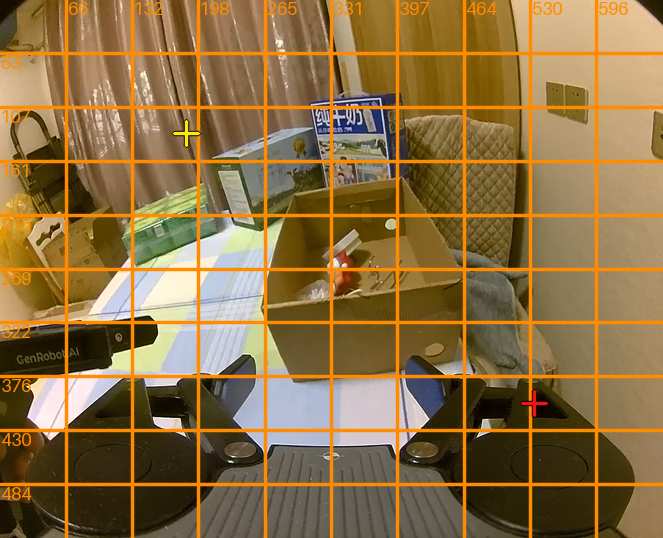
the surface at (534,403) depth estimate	71 mm
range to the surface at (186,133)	1463 mm
